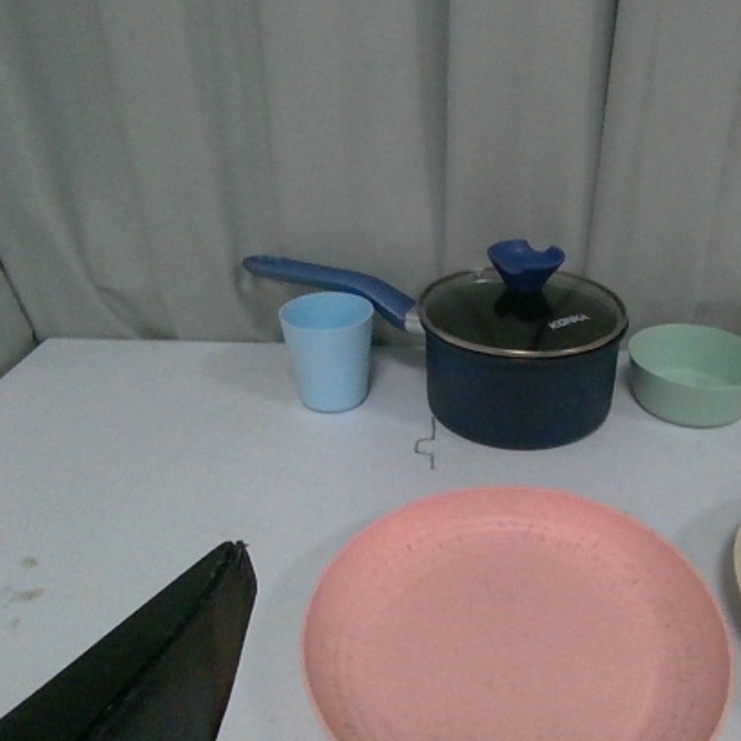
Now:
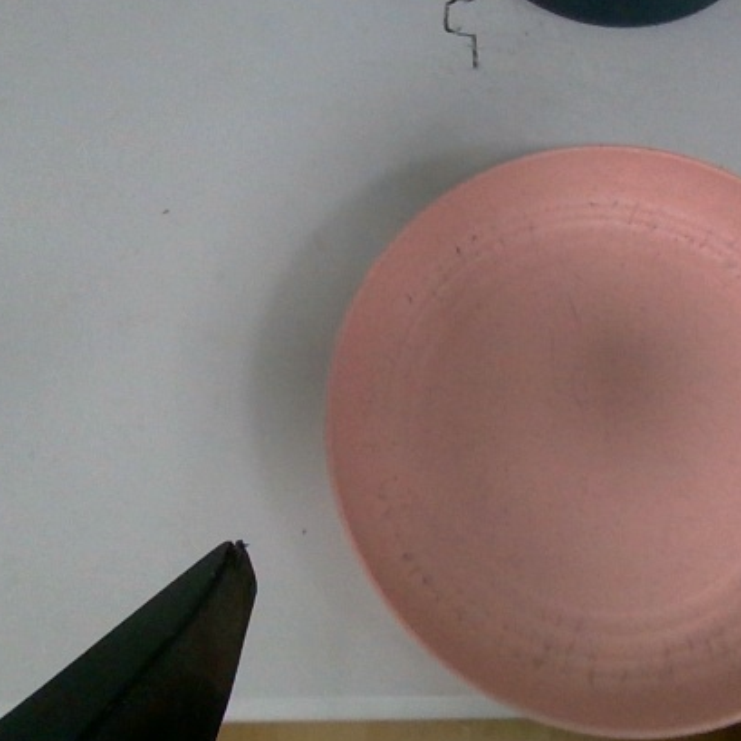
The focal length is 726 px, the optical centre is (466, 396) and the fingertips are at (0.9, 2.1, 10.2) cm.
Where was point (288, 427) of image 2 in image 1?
[273, 655]
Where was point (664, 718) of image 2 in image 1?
out of view
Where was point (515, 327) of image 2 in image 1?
[445, 592]
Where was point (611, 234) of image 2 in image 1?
[513, 541]
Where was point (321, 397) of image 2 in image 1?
[299, 623]
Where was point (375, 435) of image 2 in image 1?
[336, 650]
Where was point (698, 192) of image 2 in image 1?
[571, 515]
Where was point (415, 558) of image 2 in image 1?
[355, 726]
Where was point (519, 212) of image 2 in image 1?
[450, 527]
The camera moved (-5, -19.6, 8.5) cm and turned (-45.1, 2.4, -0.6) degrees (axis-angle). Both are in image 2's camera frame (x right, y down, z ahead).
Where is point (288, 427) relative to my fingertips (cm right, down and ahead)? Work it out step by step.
In image 1: (273, 655)
Lens distortion: small
With the camera's turn undone = (273, 655) rotated by (45.1, -2.4, 0.6) degrees = (230, 47)
Disparity in y = 47 - 427 = -380 px
Pixels from centre = 47 - 396 = -349 px
Depth = (focal length · move down - pixels from centre · move ahead) / disparity = (726 · (-19.6) - (-349) · 8.5) / (-380) = (-14229.6 - (-2966.5)) / (-380) = -11263.1 / (-380) = 29.6 cm
Right of the camera = (x - centre x) · depth / focal length = (288 - 466) · 29.6 / 726 = -7.3 cm
Down from the camera = (y - centre y) · depth / focal length = (427 - 396) · 29.6 / 726 = 1.3 cm
Offset = (right, down, depth) - fingertips = (-7.3, 1.3, 29.6) - (0.9, 2.1, 10.2) = (-8.2, -0.8, 19.4) cm
Between the fingers? no
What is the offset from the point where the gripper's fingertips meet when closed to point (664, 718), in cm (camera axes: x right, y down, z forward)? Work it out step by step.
In image 1: out of view, so can't triangulate
Depth ≈ 24.9 cm
Right of the camera = (x - centre x) · depth / focal length = (664 - 466) · 24.9 / 726 = 6.8 cm
Down from the camera = (y - centre y) · depth / focal length = (718 - 396) · 24.9 / 726 = 11.0 cm
Offset = (right, down, depth) - fingertips = (6.8, 11.0, 24.9) - (0.9, 2.1, 10.2) = (5.9, 8.9, 14.7) cm
Between the fingers? no
